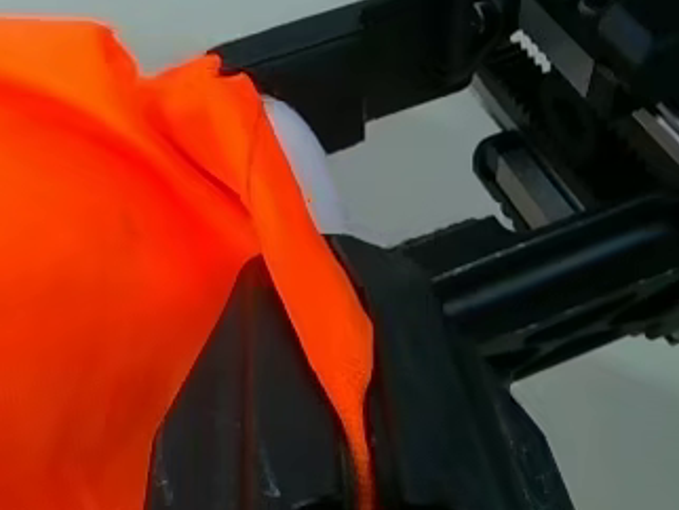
Identify the one closer to the camera: point column 355, row 300 or point column 536, row 220. Point column 355, row 300
i need the depth for point column 317, row 327
Answer in inches. Roughly 2.9 in
Quick one: depth of point column 671, row 296 (inches)? Roughly 4.8 in
Could you check if point column 435, row 462 is closer to the camera than 6 in? Yep
